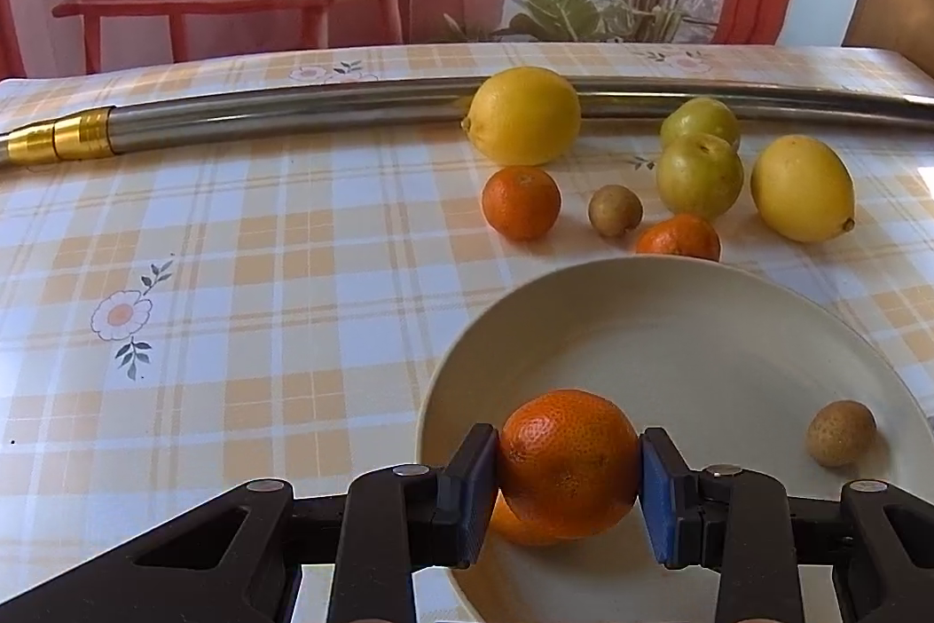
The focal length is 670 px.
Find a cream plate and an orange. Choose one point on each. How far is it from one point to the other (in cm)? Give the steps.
Cream plate: pixel (666, 323), depth ≈ 28.5 cm
Orange: pixel (569, 456), depth ≈ 13.6 cm
Gap across the image ≈ 4.7 cm
Depth gap = 28.5 − 13.6 = 14.9 cm
Straight-line distance = √(gap across the image² + depth gap²) = √(4.7² + 14.9²) = 15.6 cm
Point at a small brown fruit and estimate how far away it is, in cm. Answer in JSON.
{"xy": [841, 434], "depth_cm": 23.6}
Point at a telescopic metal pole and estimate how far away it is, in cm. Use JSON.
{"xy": [311, 114], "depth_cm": 36.1}
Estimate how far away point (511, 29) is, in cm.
80.0
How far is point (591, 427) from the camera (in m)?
0.140
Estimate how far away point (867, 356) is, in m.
0.262
